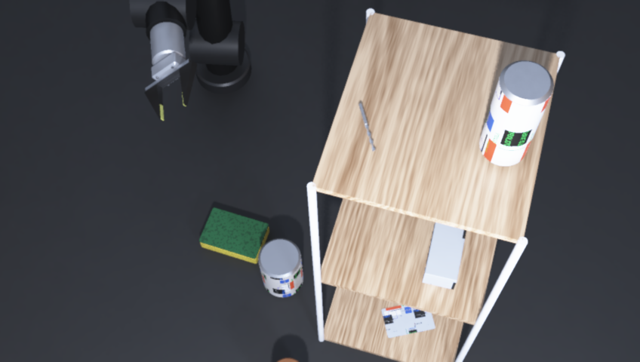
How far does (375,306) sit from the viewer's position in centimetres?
145.5

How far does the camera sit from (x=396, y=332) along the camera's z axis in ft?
4.695

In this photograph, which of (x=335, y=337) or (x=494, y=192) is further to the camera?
(x=335, y=337)

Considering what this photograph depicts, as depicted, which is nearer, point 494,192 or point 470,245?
point 494,192

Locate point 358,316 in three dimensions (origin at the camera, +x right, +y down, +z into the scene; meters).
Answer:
(0.068, 0.242, 1.447)

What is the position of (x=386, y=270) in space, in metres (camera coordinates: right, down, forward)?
(0.096, 0.129, 1.166)

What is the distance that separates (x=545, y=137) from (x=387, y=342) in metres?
0.532

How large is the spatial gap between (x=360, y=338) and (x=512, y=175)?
0.622 meters

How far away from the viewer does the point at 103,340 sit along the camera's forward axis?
4.743 ft

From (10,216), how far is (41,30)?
0.442m

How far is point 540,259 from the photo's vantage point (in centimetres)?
149.9

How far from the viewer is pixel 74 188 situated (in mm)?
1584

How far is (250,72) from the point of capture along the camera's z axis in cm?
168.2

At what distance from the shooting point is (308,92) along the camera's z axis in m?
1.673

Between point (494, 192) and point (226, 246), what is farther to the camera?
point (226, 246)

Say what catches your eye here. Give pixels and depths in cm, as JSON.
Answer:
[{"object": "can", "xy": [281, 267], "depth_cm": 138.4}, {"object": "card", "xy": [406, 320], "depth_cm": 144.1}]

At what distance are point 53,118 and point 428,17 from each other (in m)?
0.817

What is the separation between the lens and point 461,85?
94.8 centimetres
